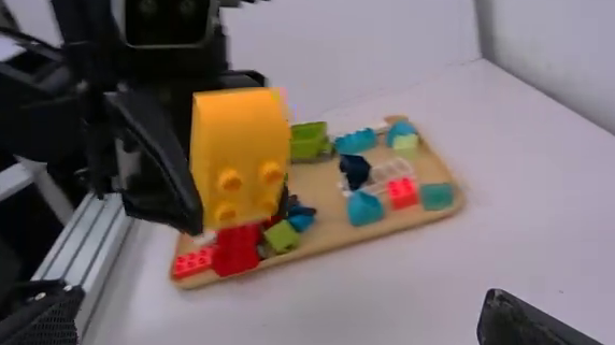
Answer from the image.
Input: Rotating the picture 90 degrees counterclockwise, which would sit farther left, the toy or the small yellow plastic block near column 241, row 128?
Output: the small yellow plastic block
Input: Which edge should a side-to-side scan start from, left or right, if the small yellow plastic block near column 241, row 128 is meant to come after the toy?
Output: right
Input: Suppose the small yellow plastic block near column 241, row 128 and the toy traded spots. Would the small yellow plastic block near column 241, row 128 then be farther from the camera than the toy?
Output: yes
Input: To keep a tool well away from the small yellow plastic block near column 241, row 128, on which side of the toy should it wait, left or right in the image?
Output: right
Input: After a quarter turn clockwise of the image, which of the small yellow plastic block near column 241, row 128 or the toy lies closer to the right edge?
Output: the small yellow plastic block
